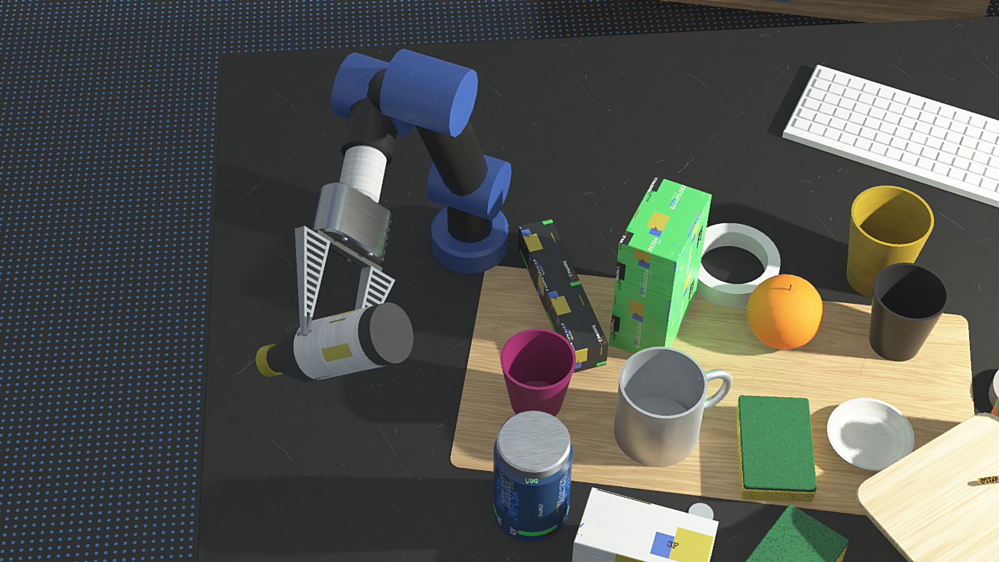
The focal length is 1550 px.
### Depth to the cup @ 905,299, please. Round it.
1.7 metres

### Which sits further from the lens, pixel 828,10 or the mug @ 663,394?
Pixel 828,10

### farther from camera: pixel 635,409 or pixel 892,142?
Pixel 892,142

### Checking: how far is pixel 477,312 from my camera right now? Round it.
1.7 metres

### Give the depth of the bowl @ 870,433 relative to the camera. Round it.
1.6 metres

